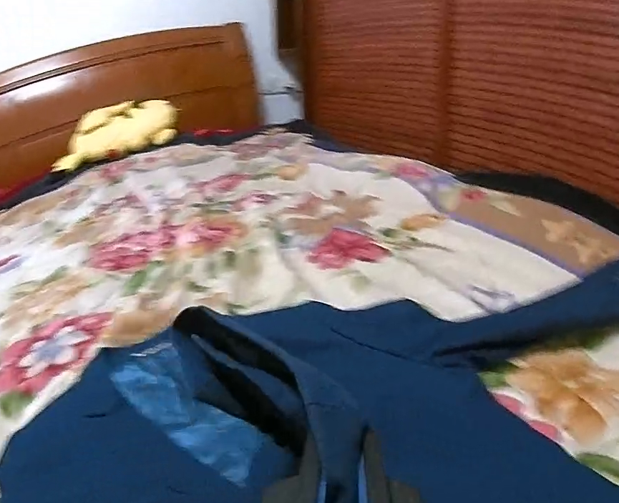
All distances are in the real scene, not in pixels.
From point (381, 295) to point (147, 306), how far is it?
0.336 metres

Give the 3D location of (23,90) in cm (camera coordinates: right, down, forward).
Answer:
(-113.9, -69.6, 140.4)

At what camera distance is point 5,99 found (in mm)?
1372

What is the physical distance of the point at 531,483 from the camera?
29.1cm

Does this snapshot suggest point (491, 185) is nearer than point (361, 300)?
No

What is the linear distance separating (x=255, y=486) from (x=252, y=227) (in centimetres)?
58.7

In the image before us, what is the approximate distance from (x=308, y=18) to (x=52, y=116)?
105.1 cm

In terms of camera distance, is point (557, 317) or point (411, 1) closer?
point (557, 317)

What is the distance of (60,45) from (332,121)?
3.929 ft

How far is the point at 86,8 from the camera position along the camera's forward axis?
1479mm

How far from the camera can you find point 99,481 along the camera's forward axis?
1.104 ft

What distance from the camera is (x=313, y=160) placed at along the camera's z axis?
4.102ft

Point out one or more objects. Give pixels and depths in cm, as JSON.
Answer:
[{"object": "blue jacket", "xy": [425, 430], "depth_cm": 36.4}]

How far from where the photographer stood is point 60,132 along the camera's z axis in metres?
1.498

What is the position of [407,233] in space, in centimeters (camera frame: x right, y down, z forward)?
(17.6, -3.5, 78.4)

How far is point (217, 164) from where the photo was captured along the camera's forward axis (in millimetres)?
1397

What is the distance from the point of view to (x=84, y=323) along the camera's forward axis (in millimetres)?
607

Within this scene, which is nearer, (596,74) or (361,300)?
(361,300)
